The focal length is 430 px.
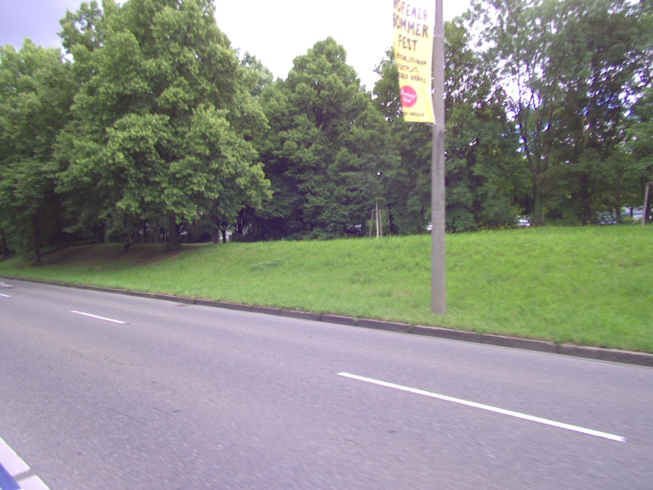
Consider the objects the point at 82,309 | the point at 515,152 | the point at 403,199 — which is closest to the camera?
the point at 82,309

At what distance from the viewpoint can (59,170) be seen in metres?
24.5

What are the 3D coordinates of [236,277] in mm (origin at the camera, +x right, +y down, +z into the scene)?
(-3448, 1198, 16453)

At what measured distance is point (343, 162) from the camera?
1378 inches

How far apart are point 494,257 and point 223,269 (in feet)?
37.6

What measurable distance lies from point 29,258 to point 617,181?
49396 mm

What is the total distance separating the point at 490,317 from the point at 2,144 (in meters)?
34.3

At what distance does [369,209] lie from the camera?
3581 centimetres

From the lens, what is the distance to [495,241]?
13.6m

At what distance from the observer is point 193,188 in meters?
21.7

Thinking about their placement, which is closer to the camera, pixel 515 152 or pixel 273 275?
pixel 273 275

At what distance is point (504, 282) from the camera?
10.5 metres

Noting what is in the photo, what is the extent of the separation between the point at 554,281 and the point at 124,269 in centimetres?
2314

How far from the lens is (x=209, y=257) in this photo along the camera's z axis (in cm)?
2189

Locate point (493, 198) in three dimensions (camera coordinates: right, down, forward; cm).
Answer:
(1202, -322, 3105)

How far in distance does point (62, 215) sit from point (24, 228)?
248 inches

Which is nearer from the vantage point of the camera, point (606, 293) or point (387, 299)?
point (606, 293)

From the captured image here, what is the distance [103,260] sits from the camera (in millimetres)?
29984

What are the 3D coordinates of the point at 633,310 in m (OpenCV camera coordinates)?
(5.53, 1.15, 7.85)

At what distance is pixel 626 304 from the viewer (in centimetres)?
830

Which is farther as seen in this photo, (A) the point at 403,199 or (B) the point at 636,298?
(A) the point at 403,199

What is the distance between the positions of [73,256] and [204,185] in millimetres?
20446

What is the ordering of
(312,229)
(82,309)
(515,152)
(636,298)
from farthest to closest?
1. (312,229)
2. (515,152)
3. (82,309)
4. (636,298)
